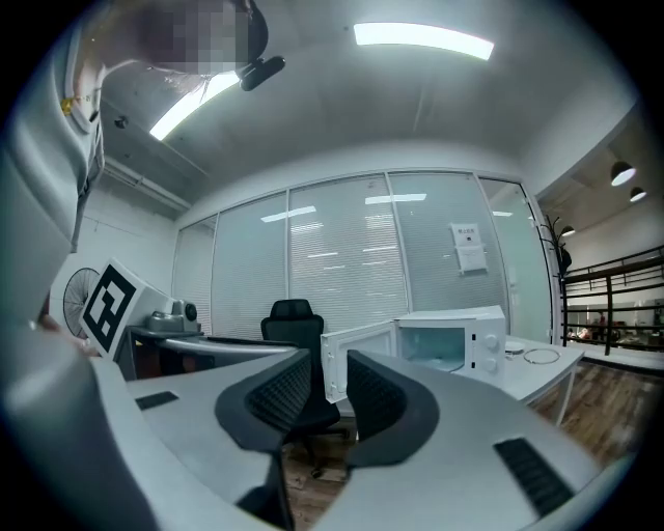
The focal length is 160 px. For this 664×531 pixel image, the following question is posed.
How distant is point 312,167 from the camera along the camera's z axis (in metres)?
1.607

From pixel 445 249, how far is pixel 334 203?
1.131 meters

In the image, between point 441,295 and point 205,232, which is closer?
point 441,295

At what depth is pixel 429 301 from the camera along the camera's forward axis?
1.183 m

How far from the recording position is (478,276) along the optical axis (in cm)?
111.4

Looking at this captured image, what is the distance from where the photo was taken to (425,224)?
4.215 feet

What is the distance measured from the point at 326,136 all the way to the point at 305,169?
2.009ft

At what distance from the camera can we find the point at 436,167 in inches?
52.09

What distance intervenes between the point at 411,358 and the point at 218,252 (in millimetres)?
2171

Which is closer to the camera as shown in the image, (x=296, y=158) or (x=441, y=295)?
(x=441, y=295)

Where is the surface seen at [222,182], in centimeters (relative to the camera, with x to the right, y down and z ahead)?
(-166.0, -138.0, 189.9)

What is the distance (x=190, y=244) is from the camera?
1.847m

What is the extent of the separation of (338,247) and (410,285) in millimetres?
705

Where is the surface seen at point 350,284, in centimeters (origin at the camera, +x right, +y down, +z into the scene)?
(15.4, 10.1, 133.1)

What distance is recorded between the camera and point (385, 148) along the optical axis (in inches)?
58.37

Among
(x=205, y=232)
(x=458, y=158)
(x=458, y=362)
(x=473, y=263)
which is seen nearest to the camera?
(x=458, y=362)

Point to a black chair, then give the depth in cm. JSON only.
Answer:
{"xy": [297, 329], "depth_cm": 120.8}

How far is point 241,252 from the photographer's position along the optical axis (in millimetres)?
1608
